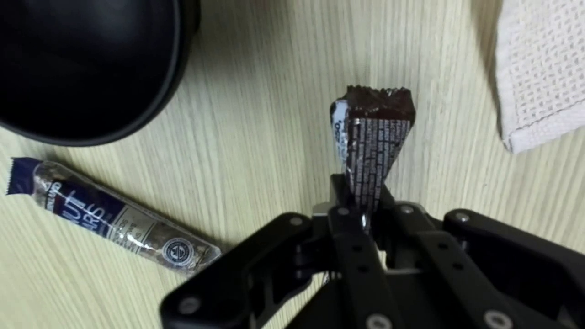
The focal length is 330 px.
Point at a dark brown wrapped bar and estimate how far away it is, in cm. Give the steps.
Pixel: (377, 137)
Endpoints: (333, 129), (396, 157)
Apparent size = sqrt((396 - 333)**2 + (157 - 129)**2) = 69 px
Actual size ~ 2.8 cm
Distance = focal length * actual size / apparent size = 330 * 2.8 / 69 = 13.4 cm
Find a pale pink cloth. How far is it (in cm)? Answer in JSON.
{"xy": [544, 68], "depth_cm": 16.8}
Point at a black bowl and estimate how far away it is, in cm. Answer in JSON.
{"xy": [159, 92], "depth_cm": 13.4}
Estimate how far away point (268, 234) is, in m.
0.11
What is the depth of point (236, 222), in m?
0.24
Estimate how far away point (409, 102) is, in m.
0.13
